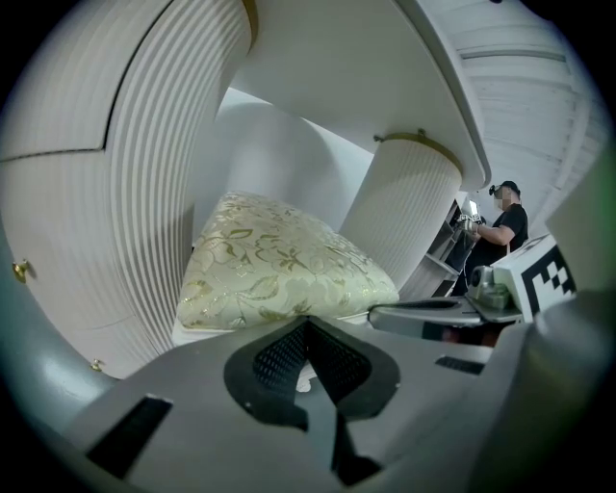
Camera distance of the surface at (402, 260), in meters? About 0.344 m.
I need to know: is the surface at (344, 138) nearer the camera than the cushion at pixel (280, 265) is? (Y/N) N
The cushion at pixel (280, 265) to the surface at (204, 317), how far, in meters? Close to 0.067 m.
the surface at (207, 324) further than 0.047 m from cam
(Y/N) Y
